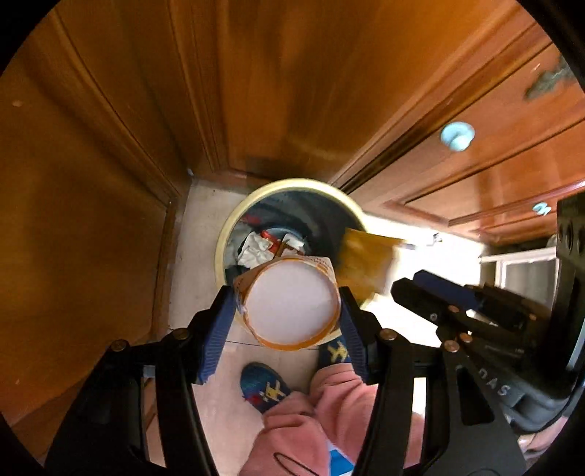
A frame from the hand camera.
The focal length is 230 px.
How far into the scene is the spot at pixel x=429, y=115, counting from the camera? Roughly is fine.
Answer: About 21 cm.
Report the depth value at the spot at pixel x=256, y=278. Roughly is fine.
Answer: About 11 cm.
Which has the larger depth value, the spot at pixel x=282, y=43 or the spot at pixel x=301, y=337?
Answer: The spot at pixel x=282, y=43.
